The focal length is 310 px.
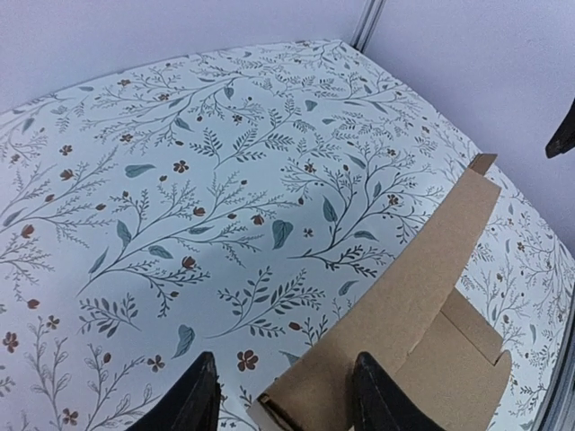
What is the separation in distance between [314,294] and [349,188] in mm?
139

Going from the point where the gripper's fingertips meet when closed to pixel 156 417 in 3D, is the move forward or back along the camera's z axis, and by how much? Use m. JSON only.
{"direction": "back", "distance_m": 0.037}

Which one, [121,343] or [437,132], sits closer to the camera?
[121,343]

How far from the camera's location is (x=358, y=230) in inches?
12.18

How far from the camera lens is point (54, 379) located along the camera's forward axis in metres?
0.160

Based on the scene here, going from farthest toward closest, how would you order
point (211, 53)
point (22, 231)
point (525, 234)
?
point (211, 53), point (525, 234), point (22, 231)

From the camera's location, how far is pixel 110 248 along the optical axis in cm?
23.5

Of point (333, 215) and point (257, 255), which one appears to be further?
point (333, 215)

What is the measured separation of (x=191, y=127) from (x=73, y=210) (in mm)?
167

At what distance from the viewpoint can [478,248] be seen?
0.339 m

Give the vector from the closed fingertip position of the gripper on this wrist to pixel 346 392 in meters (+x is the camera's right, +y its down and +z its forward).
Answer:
(0.020, 0.009, -0.003)

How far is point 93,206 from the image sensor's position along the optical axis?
0.253 metres

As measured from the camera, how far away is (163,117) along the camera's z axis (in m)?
0.344

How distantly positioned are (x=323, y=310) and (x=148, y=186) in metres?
0.202

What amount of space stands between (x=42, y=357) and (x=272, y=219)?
240 millimetres

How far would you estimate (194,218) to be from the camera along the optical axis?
0.273 metres

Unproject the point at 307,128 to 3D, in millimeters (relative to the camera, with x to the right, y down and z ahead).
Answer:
(30, -107, 390)

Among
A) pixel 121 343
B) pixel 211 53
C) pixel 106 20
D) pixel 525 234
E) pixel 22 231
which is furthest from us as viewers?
pixel 211 53

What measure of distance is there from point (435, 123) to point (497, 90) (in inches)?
6.26

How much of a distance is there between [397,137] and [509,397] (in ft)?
1.247

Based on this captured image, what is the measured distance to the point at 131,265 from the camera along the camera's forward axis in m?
0.232

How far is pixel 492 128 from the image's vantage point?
1.648 feet

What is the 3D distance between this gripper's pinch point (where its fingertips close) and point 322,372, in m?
0.013

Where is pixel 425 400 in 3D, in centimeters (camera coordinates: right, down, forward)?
(12.1, 16.4, 21.1)

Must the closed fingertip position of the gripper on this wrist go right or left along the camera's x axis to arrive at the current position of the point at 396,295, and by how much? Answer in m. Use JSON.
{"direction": "right", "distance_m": 0.046}

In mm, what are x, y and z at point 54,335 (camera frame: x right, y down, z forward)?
(-180, 97, 179)

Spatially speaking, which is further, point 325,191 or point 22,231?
point 325,191
